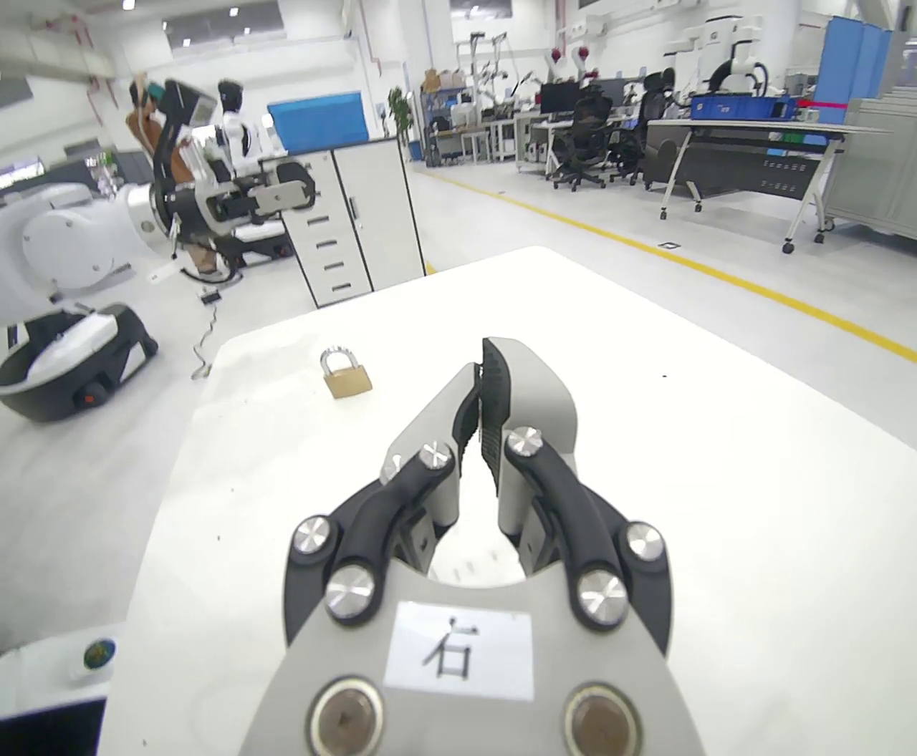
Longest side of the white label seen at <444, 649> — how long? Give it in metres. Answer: That's around 0.021m.
